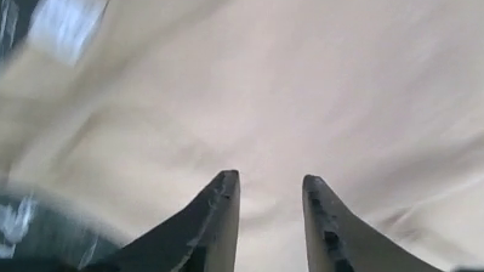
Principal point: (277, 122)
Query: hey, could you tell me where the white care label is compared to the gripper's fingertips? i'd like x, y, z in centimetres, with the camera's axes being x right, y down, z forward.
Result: [-11.4, -8.1, 11.3]
